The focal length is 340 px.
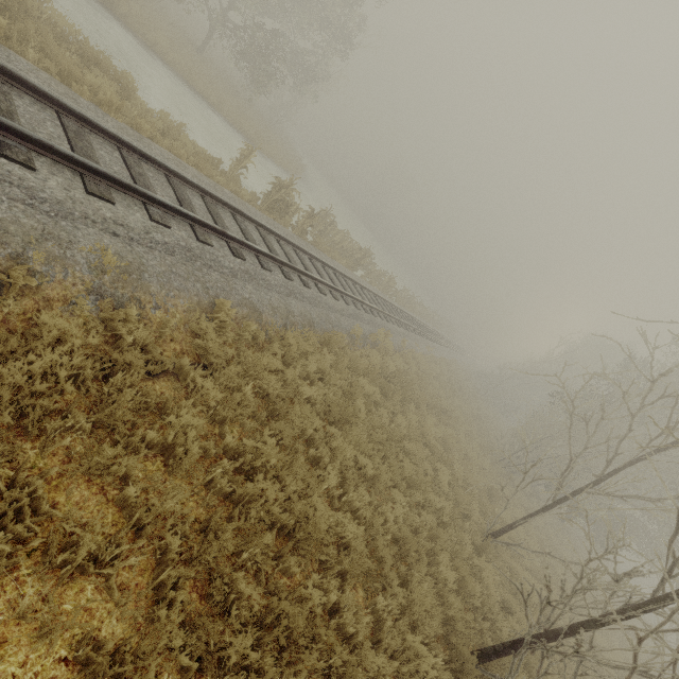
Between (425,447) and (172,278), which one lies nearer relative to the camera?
(172,278)

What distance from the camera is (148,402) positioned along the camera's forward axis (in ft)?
14.3

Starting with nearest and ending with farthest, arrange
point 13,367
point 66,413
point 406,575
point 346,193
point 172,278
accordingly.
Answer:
1. point 13,367
2. point 66,413
3. point 172,278
4. point 406,575
5. point 346,193

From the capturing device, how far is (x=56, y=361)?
355 cm

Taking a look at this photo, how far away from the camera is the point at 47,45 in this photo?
289 inches

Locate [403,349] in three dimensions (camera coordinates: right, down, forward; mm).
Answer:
(3332, 523, 17625)

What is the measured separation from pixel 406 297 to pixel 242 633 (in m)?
29.8

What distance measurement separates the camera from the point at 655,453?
8.83m

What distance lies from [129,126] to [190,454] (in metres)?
8.34

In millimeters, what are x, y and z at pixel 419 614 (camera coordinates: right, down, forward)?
(1335, 4590, 5660)

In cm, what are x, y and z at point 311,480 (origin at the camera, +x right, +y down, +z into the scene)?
(-45, 223, 538)

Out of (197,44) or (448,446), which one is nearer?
(448,446)

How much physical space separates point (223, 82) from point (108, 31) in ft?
46.1

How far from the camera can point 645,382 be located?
65.1ft

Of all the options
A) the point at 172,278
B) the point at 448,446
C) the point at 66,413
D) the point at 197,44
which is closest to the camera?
the point at 66,413

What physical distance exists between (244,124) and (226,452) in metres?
22.7

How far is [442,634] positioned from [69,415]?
7.32 m

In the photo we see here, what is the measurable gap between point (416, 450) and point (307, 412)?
448cm

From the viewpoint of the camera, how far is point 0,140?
13.8 ft

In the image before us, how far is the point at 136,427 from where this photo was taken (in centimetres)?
415

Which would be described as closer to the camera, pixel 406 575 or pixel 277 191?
pixel 406 575

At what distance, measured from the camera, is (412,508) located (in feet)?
27.1
